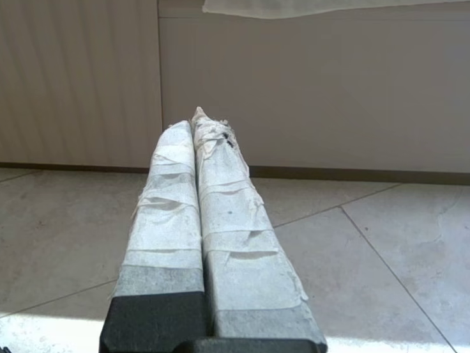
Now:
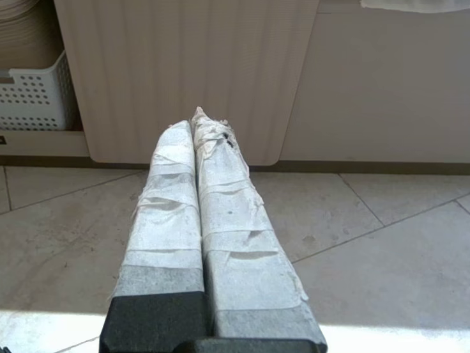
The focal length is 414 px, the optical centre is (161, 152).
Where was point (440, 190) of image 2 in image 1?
[327, 196]
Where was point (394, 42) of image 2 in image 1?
[246, 47]
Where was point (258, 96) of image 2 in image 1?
[126, 99]
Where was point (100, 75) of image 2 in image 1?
out of view
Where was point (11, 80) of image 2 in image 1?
out of view
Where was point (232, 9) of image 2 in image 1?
[76, 13]
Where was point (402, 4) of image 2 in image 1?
[242, 10]
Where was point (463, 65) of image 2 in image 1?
[322, 71]
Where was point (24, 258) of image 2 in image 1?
out of view
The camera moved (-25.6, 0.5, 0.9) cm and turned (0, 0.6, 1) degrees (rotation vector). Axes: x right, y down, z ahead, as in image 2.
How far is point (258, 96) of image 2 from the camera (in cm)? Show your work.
Match in image 1: (126, 99)
Lens distortion: small
Corrected for the turn = (126, 99) rotated by (0, -0.6, -1) degrees = (121, 100)
Shift in x = 121 − 258 = -137 px
Pixels from centre = 121 − 161 = -40 px
Depth = (focal length × move right − pixels from centre × move ahead) / shift = (414 × (-25.6) − (-40) × 0.9) / (-137) = (-10598.4 − (-36)) / (-137) = -10562.4 / (-137) = 77.1 cm
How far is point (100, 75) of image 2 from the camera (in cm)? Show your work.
Match in image 1: out of view, so can't triangulate
Estimated depth ≈ 75.1 cm
